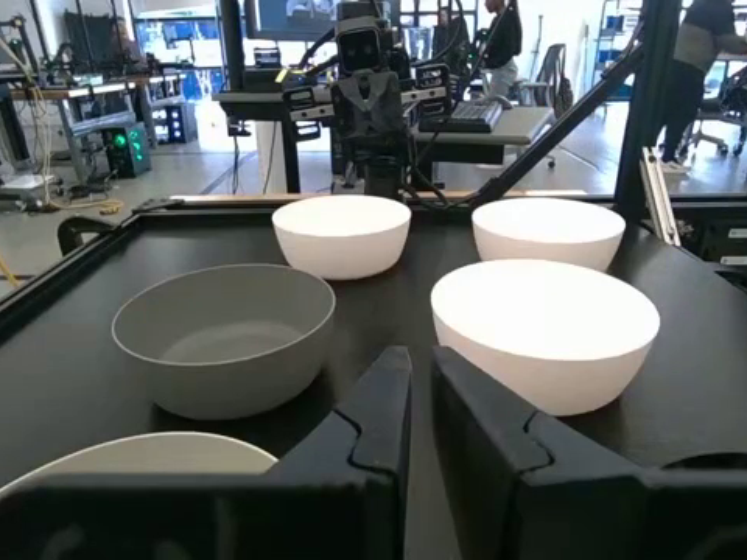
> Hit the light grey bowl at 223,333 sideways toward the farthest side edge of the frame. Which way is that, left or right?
Right.
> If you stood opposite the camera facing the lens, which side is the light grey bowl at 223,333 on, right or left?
Right.
